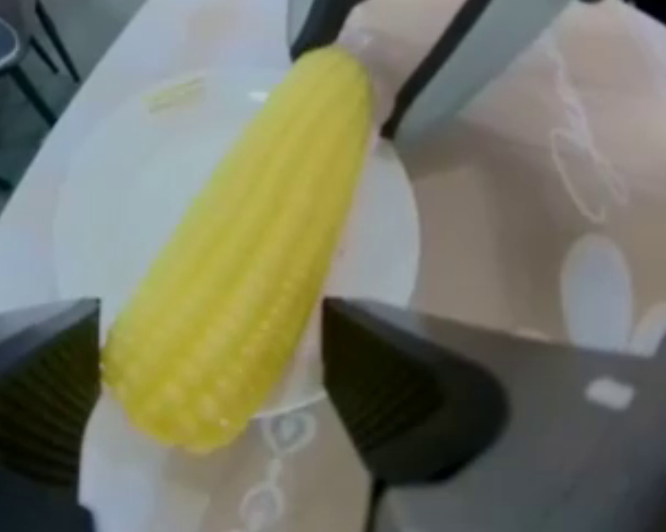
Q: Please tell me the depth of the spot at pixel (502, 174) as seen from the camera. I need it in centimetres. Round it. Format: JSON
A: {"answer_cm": 17}
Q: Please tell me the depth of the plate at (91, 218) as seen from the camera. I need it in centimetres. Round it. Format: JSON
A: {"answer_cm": 12}
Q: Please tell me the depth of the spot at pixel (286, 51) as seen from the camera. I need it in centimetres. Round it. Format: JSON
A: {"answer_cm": 16}
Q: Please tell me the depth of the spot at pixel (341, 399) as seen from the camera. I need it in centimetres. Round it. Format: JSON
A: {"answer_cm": 10}
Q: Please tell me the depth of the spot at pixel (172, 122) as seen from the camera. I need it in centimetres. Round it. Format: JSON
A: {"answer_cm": 13}
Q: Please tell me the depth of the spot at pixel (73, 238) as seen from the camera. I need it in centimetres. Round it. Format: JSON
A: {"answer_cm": 11}
